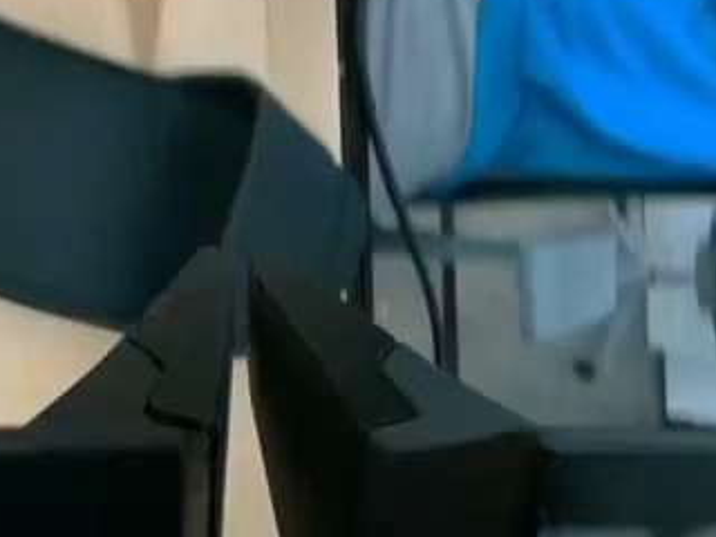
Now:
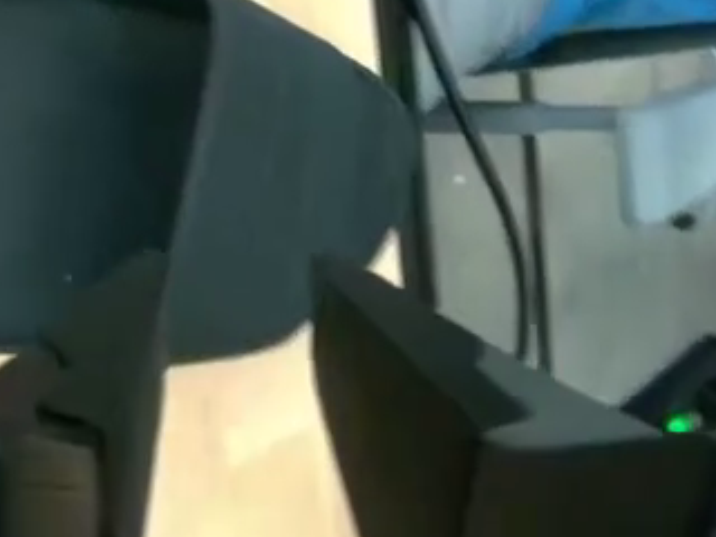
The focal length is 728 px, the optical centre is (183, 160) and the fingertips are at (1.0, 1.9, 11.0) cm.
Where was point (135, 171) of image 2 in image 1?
[183, 215]
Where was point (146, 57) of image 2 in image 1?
[201, 132]
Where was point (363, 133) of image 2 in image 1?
[334, 213]
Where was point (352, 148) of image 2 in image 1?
[327, 219]
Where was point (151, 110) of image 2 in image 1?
[199, 172]
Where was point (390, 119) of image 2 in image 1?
[352, 206]
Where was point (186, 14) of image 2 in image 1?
[232, 108]
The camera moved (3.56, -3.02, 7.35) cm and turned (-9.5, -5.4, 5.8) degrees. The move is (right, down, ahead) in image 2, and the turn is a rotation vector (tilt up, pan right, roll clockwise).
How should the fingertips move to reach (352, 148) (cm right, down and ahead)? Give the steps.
Match in image 1: (327, 219)
Lens distortion: small
Without the rotation = (327, 219) rotated by (9.5, 5.4, -5.8) degrees = (399, 79)
Disparity in y = 79 - 148 = -69 px
Pixels from centre = 79 - 160 = -81 px
Depth = (focal length * move down - pixels from centre * move ahead) / disparity = (728 * (-3.02) - (-81) * 7.35) / (-69) = (-2198.56 - (-595.35)) / (-69) = -1603.21 / (-69) = 23.2 cm
Right of the camera = (x - centre x) * depth / focal length = (352 - 183) * 23.2 / 728 = 5.4 cm
Down from the camera = (y - centre y) * depth / focal length = (148 - 160) * 23.2 / 728 = -0.4 cm
From the fingertips = (right, down, depth) - fingertips = (5.4, -0.4, 23.2) - (1.0, 1.9, 11.0) = (4.4, -2.3, 12.2) cm
Between the fingers? no
